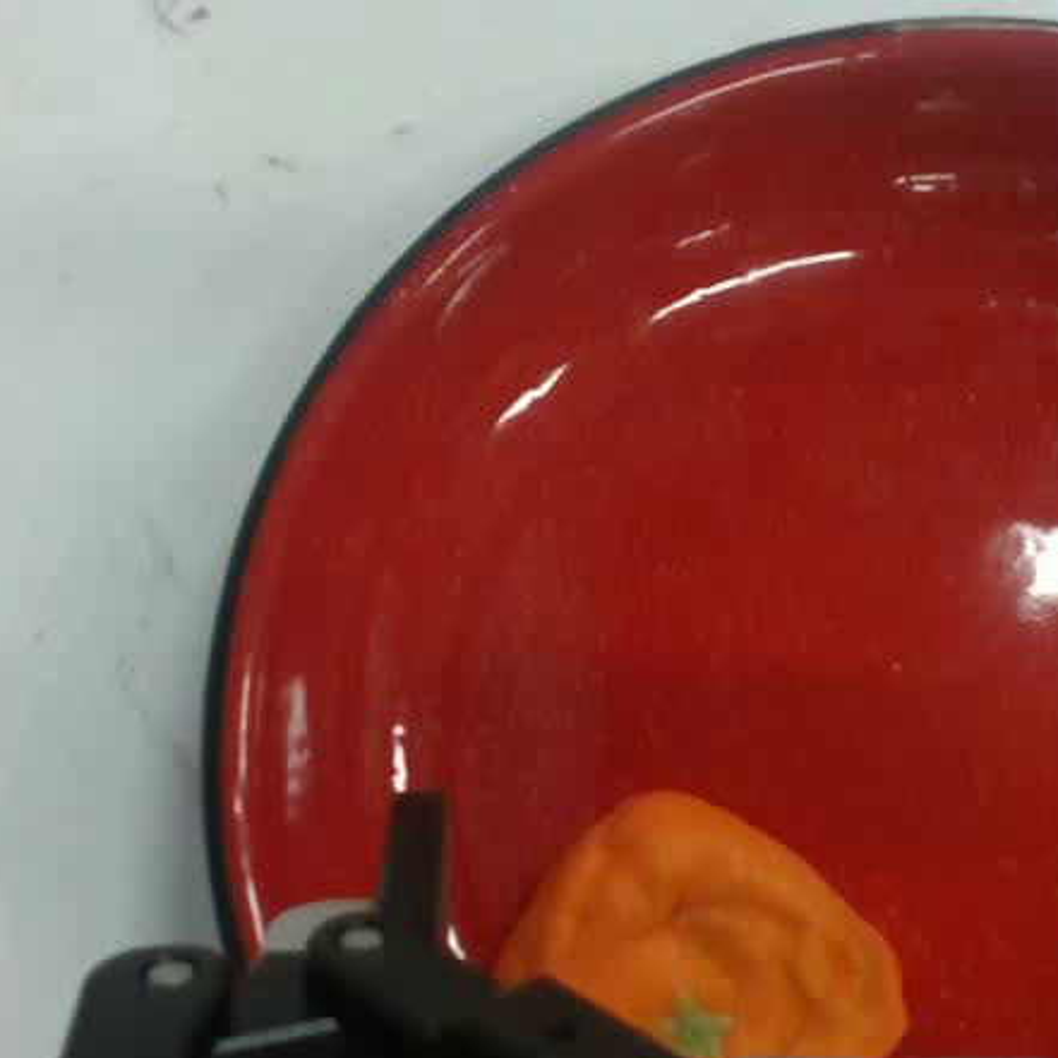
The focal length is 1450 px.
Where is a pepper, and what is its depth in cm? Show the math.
Location: (708, 948)
Opposite edges: (551, 868), (908, 1022)
Apparent span = sqrt((908 - 551)**2 + (1022 - 868)**2) = 389 px
True span ~ 5.7 cm
Distance = focal length * true span / apparent span = 1450 * 5.7 / 389 = 21.2 cm
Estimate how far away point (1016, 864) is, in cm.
25.0
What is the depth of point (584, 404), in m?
0.276
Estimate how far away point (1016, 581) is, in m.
0.264
